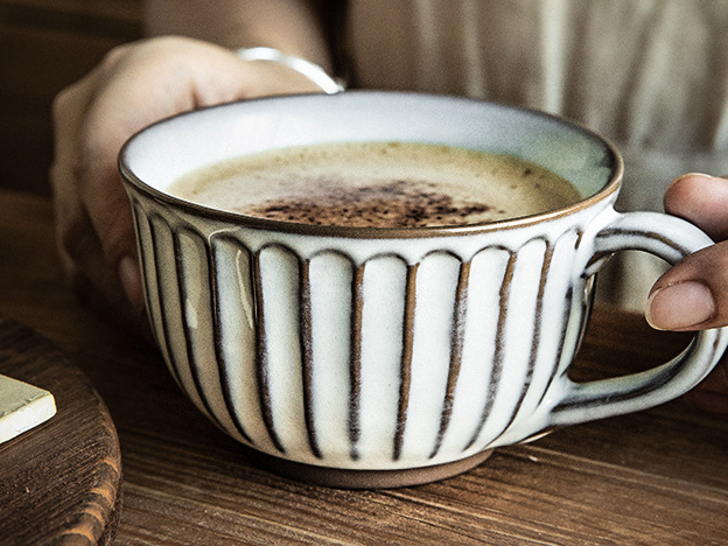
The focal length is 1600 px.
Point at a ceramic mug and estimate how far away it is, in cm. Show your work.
Location: (391, 296)
Opposite edges: (144, 268), (727, 329)
Span in the image = √((727 − 144)² + (329 − 268)²) = 586 px
True span ≈ 12.6 cm
Depth = focal length × true span ÷ span in the image = 1600 × 12.6 ÷ 586 = 34.4 cm
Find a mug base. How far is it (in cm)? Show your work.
Location: (363, 475)
Opposite edges: (251, 461), (477, 466)
Span in the image = √((477 − 251)² + (466 − 461)²) = 226 px
True span ≈ 5.2 cm
Depth = focal length × true span ÷ span in the image = 1600 × 5.2 ÷ 226 = 36.8 cm
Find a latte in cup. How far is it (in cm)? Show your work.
Location: (380, 187)
Opposite edges: (177, 183), (576, 190)
Span in the image = √((576 − 177)² + (190 − 183)²) = 399 px
True span ≈ 9.9 cm
Depth = focal length × true span ÷ span in the image = 1600 × 9.9 ÷ 399 = 39.7 cm
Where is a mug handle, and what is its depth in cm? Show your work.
Location: (669, 372)
Opposite edges: (627, 412), (669, 216)
Span in the image = √((669 − 627)² + (412 − 216)²) = 200 px
True span ≈ 4.5 cm
Depth = focal length × true span ÷ span in the image = 1600 × 4.5 ÷ 200 = 36.0 cm
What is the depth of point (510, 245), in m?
0.330
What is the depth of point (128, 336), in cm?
43.8
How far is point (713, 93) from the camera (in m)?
0.529
